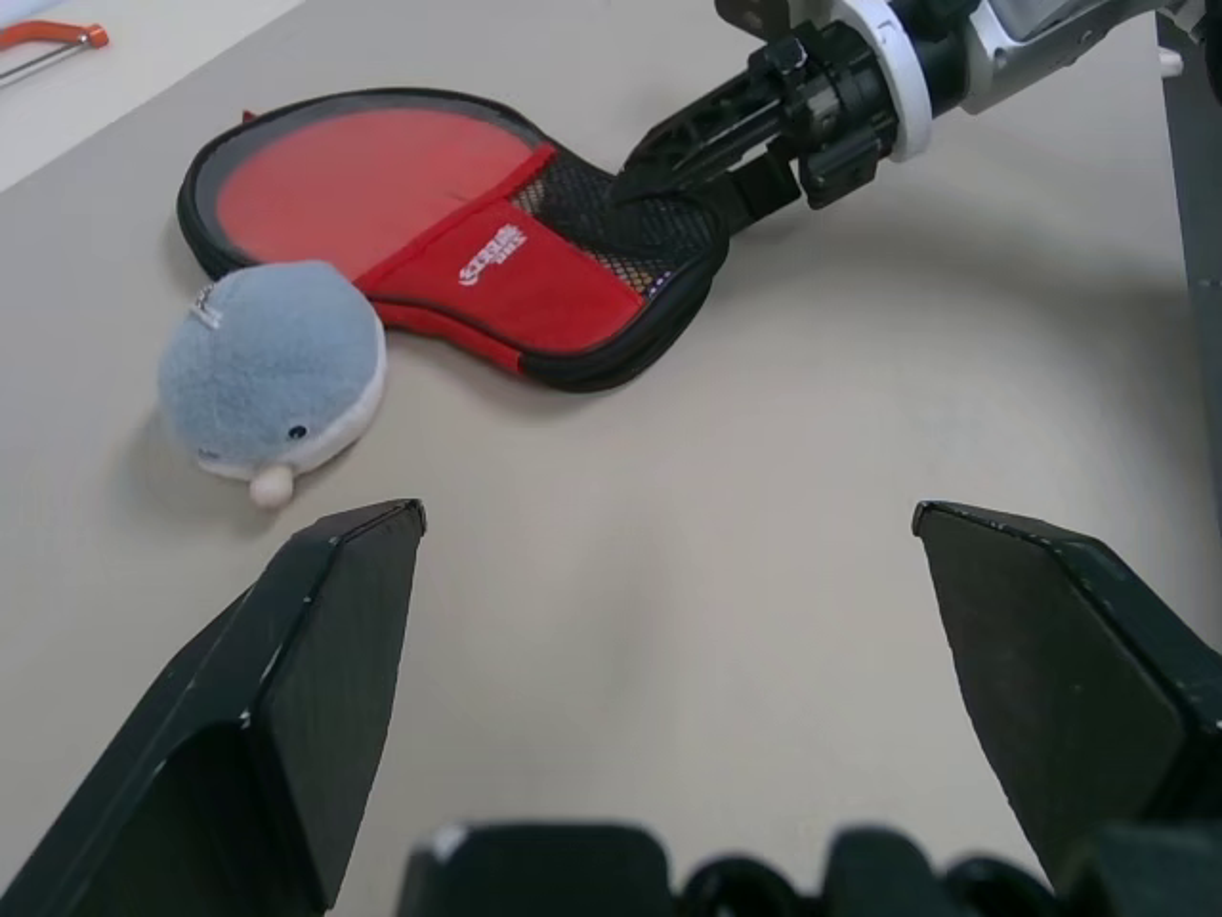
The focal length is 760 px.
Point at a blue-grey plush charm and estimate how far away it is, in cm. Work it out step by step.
Pixel: (273, 367)
Opposite edges: (187, 448), (359, 294)
Size in pixels = sqrt((359 - 187)^2 + (448 - 294)^2) = 231 px
Physical size ≈ 7.7 cm
Depth = focal length * physical size / size in pixels = 760 * 7.7 / 231 = 25.3 cm
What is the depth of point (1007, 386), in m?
0.279
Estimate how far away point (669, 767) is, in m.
0.201
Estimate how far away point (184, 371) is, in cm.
24.4
